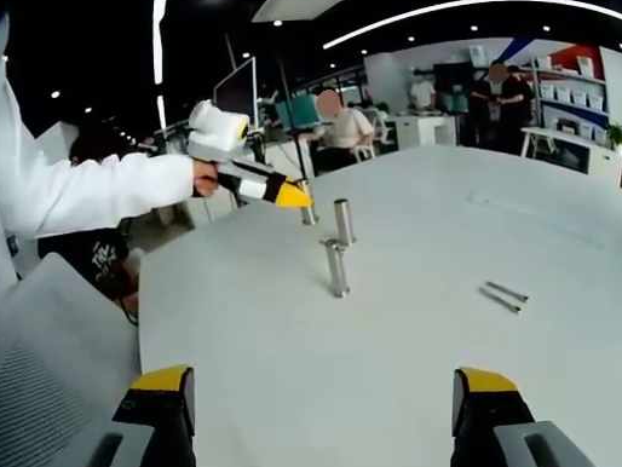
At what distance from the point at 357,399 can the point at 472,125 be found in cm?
418.8

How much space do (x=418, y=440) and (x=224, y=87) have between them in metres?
1.069

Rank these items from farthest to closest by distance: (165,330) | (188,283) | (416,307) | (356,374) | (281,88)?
1. (281,88)
2. (188,283)
3. (165,330)
4. (416,307)
5. (356,374)

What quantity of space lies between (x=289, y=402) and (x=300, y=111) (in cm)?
198.1

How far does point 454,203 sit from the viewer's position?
0.418 m

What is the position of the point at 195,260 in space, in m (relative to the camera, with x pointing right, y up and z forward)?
(-0.205, -0.045, 0.424)

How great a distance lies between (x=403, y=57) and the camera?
4164mm

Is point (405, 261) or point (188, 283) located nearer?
point (405, 261)

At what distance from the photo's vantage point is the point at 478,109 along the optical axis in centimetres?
290.8

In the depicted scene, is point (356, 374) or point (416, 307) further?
point (416, 307)

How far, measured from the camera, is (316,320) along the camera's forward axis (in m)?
0.241

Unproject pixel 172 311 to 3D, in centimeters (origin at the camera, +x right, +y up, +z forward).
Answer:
(-18.6, -10.0, 29.7)

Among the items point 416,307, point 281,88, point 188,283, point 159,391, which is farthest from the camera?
point 281,88

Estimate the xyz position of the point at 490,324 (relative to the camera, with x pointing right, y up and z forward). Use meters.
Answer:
(0.162, -0.077, 0.180)

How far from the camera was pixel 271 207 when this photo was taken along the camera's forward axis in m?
0.584

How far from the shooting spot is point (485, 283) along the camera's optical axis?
22.7 centimetres

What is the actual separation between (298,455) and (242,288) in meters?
0.223

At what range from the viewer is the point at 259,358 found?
0.684ft

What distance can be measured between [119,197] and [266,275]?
229 mm

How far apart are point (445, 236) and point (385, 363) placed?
0.221 meters

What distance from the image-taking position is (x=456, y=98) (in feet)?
9.904

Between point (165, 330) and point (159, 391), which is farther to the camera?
point (165, 330)

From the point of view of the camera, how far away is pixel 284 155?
2102 millimetres
